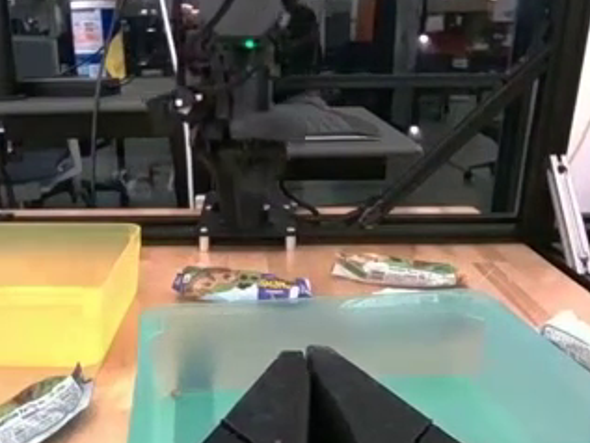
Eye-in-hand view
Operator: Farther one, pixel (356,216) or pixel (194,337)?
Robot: pixel (356,216)
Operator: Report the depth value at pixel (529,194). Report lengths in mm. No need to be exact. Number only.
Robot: 787
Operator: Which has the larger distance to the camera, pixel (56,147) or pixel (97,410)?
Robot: pixel (56,147)
